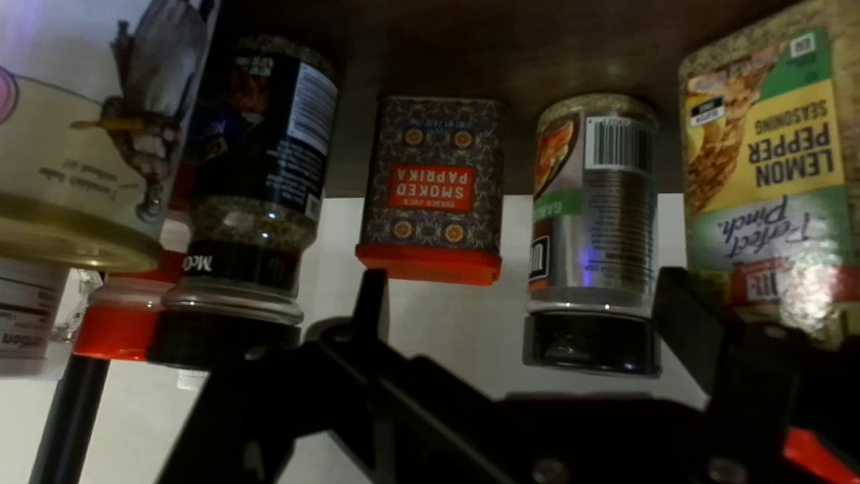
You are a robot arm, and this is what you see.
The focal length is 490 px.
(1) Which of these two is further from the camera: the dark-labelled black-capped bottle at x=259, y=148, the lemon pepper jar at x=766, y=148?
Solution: The dark-labelled black-capped bottle
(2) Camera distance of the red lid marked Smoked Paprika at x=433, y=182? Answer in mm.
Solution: Around 220 millimeters
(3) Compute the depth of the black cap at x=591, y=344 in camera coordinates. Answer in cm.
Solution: Around 19.6 centimeters
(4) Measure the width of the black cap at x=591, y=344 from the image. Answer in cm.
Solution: Around 2.3 centimeters
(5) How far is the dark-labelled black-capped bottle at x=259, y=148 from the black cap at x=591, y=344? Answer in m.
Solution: Around 0.150 meters
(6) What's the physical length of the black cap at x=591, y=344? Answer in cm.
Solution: Around 5.4 centimeters
